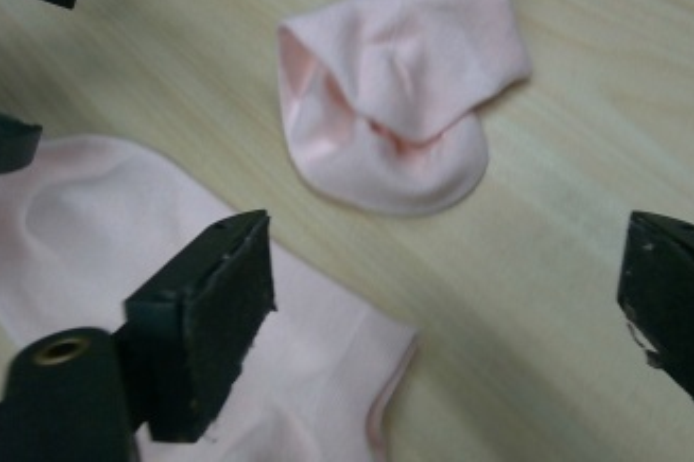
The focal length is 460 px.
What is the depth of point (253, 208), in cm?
17.0
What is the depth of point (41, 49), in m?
0.214
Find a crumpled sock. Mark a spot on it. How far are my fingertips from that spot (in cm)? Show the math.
Where the fingertips would meet: at (441, 234), depth: about 11.2 cm
Crumpled sock: at (402, 90), depth: about 15.4 cm
Ahead = object depth - fingertip depth = 15.4 - 11.2 = 4.2 cm
Right of the fingertips: about -1.0 cm
Down from the fingertips: about -4.6 cm
Straight-line distance = sqrt(ahead^2 + right^2 + down^2) = sqrt(4.2^2 + (-1.0)^2 + (-4.6)^2) = 6.3 cm
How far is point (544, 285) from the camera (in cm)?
14.7
